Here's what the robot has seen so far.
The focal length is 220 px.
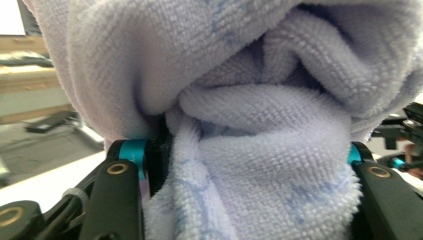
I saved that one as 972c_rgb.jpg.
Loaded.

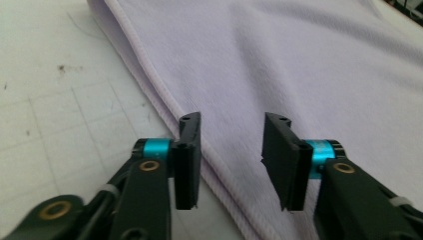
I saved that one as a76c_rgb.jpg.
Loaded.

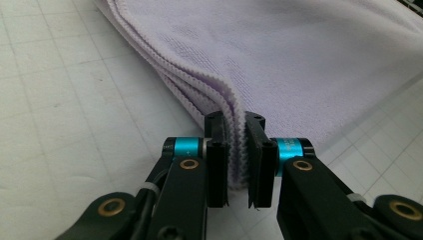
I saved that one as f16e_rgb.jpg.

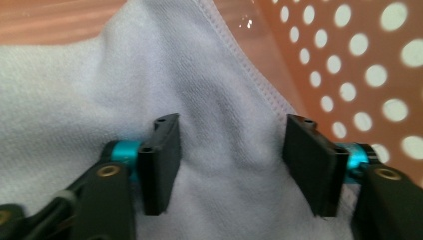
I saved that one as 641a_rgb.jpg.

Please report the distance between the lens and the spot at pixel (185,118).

About 11.2cm.

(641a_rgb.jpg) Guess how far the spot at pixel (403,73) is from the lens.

8.4cm from the camera.

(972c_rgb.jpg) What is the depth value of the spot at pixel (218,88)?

6.8cm, roughly.

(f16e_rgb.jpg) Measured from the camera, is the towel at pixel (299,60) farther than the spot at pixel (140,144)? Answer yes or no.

yes

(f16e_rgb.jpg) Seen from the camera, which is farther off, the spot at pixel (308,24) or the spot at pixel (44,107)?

I think the spot at pixel (308,24).

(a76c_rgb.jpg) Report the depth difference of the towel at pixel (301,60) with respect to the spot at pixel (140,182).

13.5cm behind.

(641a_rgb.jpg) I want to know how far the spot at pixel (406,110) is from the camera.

The camera is 8.5cm from the spot at pixel (406,110).

